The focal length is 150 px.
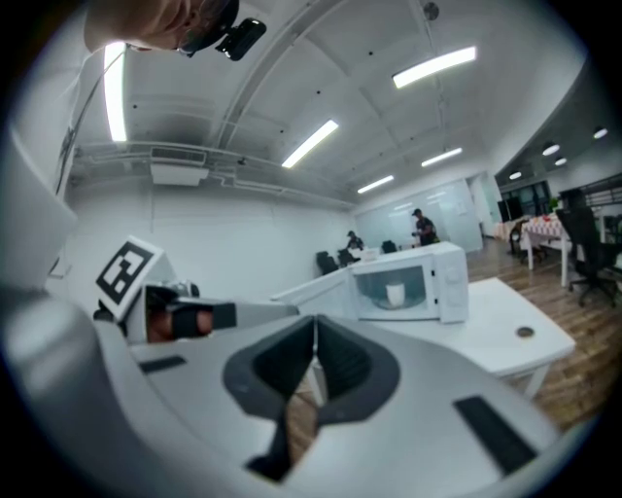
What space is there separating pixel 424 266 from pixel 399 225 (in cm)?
530.4

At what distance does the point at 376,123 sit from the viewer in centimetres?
270.0

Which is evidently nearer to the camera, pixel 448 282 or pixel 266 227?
pixel 448 282

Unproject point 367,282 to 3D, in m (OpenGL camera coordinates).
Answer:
(0.289, -0.202, -0.748)

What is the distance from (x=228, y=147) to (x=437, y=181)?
6.144 metres

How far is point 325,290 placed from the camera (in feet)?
1.611

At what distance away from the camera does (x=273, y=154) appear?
10.771ft

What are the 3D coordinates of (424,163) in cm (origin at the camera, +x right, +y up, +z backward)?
(318.2, 234.9, -331.7)

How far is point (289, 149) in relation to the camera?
323.5cm

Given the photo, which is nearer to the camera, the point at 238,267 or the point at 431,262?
the point at 431,262

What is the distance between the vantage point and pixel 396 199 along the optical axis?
4952 millimetres

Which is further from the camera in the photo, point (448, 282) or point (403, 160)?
point (403, 160)

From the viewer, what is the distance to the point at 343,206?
6081 mm

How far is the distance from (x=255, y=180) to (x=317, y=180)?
7.459ft

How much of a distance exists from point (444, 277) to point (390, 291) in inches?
8.87

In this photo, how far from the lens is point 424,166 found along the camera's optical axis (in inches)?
160.63

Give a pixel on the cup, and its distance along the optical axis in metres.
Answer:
[396, 293], 0.527 metres

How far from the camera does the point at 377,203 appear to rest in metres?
5.501
